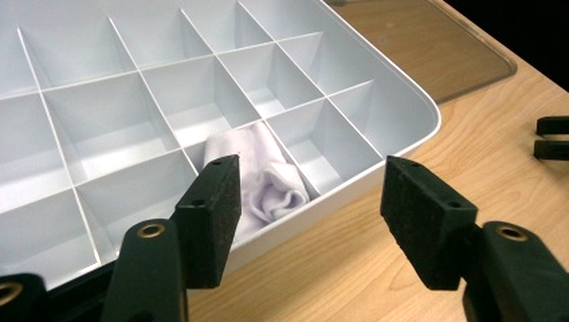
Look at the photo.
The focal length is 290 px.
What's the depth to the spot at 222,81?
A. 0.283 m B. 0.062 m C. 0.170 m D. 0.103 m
A

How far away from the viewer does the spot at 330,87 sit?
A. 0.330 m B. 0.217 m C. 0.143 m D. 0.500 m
A

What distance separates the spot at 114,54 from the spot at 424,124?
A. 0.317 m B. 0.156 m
A

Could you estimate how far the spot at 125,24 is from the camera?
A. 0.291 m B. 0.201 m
A

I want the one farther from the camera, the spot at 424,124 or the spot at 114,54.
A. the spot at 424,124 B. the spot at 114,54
B

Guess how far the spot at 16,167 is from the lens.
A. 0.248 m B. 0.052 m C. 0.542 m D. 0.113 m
A

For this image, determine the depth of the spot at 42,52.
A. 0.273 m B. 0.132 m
A

